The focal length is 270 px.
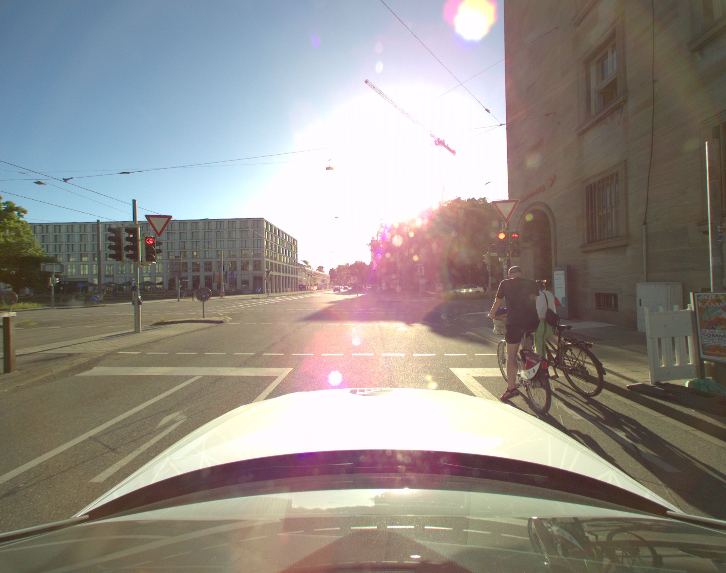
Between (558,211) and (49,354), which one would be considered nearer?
(49,354)

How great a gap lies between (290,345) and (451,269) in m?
40.3

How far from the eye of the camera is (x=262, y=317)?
13.5m

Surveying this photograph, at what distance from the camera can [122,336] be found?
27.8ft

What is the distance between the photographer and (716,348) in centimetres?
349

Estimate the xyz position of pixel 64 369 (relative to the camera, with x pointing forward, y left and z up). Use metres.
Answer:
(5.19, 5.81, -1.60)

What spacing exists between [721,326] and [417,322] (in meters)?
8.60

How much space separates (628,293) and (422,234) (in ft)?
121

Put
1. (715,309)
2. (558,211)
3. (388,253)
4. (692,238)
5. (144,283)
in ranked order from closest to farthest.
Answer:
1. (715,309)
2. (692,238)
3. (558,211)
4. (388,253)
5. (144,283)

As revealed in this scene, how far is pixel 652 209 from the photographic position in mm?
7136

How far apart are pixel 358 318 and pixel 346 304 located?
891cm

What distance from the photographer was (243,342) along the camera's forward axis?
7.66m

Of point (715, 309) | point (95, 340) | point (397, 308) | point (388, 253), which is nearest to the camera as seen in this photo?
point (715, 309)

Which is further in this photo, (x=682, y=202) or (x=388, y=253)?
(x=388, y=253)

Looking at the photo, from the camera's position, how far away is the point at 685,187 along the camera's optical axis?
6.40 metres

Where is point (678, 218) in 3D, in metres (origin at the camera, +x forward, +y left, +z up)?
(6.50, -7.44, 1.56)

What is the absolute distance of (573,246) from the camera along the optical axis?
994cm

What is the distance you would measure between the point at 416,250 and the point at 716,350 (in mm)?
40832

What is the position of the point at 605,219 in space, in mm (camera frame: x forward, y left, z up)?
(8424, -7376, 2016)

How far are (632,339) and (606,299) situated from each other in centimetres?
283

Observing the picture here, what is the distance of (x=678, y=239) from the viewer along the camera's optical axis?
21.5 ft

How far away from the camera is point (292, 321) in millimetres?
12293
